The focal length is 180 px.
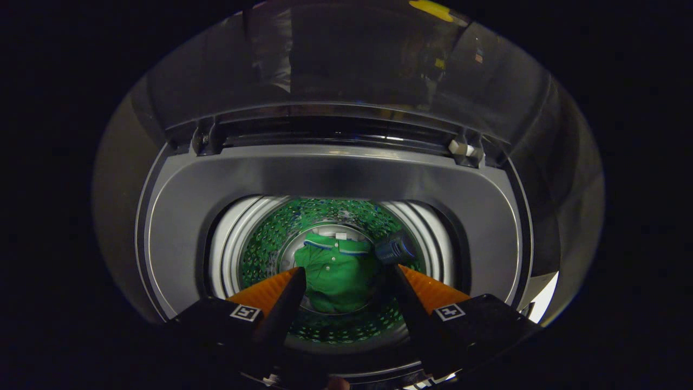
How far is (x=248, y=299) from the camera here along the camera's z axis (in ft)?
0.279

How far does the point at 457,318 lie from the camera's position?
5.5cm

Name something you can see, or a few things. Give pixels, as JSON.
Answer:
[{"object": "small white fitting", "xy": [463, 147]}, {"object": "bluish sheen", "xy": [396, 249]}, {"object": "lid", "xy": [346, 59]}, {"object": "drum", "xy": [260, 238]}, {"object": "green shirt", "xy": [338, 276]}, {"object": "washing machine", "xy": [335, 173]}]

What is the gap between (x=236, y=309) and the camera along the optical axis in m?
0.063

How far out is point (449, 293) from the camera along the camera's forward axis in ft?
0.300

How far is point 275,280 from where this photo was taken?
0.393 feet

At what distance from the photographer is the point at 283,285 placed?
11.4 cm

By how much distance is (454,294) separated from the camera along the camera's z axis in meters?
0.088

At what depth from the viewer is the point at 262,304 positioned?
8.3cm
